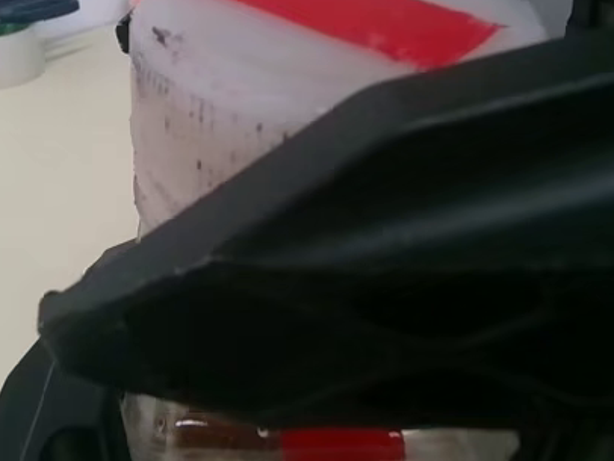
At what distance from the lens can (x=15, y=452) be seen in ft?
0.184

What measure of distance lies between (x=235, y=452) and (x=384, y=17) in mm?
47

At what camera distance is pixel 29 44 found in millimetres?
513

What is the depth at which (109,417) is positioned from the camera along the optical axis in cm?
6.1

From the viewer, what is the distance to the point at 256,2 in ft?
0.199

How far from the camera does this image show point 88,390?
61 mm

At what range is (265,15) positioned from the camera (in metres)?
0.059

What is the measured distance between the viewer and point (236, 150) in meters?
0.055

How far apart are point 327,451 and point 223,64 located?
40mm

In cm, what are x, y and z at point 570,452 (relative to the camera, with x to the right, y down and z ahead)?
(2.6, 2.2, 6.5)

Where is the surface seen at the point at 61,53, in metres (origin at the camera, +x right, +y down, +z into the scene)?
(-0.253, -0.182, 0.583)

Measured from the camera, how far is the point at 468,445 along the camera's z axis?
6.4 centimetres

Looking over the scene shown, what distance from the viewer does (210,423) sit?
0.062 meters

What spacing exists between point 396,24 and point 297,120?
0.016 meters

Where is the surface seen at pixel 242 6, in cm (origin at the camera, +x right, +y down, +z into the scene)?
(-0.7, -2.3, 6.0)
